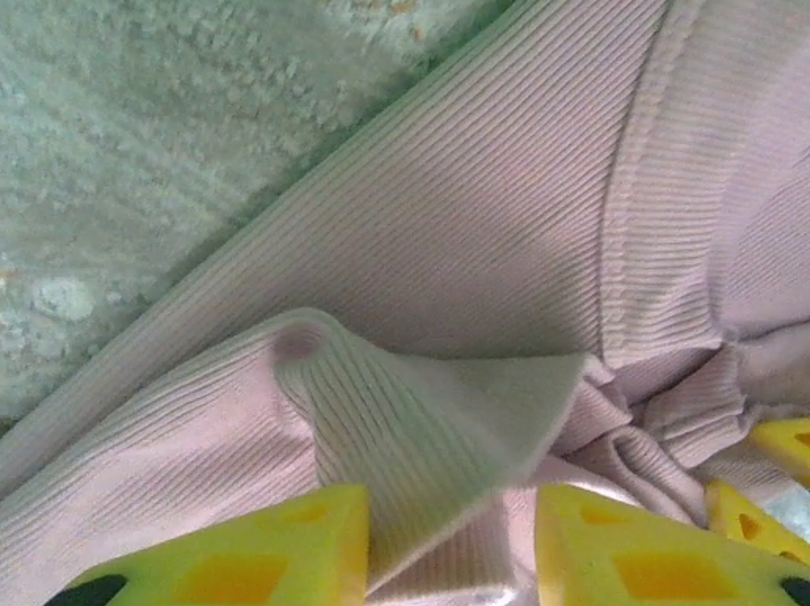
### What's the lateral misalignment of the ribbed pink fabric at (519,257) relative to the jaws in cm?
right by 1.4 cm

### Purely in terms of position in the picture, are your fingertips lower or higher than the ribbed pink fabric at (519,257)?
lower

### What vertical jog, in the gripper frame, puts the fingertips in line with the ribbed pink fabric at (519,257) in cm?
up by 2.2 cm

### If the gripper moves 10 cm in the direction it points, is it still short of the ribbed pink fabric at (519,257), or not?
no

